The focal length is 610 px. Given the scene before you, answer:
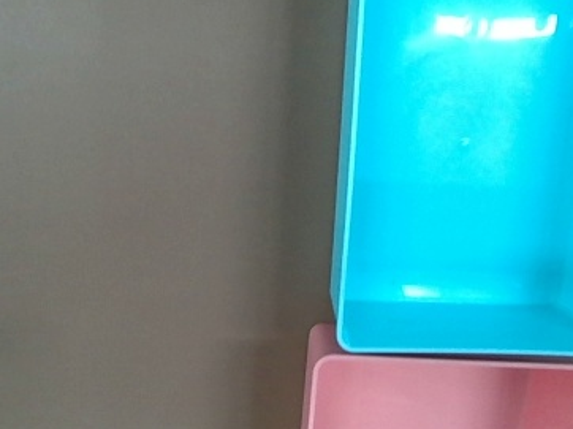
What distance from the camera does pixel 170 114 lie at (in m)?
0.534

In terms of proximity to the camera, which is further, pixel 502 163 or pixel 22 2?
pixel 502 163

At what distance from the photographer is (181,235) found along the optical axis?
554mm

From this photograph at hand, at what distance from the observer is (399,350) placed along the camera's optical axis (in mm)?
478

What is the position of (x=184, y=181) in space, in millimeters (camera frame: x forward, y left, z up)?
(545, 92, 29)

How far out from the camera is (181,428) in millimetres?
588

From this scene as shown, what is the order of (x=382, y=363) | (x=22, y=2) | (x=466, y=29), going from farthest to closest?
(x=382, y=363)
(x=466, y=29)
(x=22, y=2)

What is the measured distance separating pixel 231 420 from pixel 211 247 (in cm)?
17.6

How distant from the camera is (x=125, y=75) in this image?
20.66 inches

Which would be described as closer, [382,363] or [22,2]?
[22,2]

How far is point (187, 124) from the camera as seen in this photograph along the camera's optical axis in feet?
1.761

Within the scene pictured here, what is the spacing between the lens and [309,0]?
0.528m

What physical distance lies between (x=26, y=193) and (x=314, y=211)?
10.21 inches

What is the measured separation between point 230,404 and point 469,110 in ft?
1.157

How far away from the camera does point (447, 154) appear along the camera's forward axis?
0.562 m

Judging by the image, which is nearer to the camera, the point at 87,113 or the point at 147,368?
the point at 87,113

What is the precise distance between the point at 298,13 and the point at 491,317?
0.317 m

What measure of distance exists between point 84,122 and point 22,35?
0.087 m

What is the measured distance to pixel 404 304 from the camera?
22.80 inches

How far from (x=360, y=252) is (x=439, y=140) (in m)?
0.122

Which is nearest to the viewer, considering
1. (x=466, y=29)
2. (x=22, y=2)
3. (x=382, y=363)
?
(x=22, y=2)

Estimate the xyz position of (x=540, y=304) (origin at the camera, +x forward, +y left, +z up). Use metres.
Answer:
(0.592, -0.240, -0.086)

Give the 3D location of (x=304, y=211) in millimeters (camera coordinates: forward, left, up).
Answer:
(560, -16, 2)
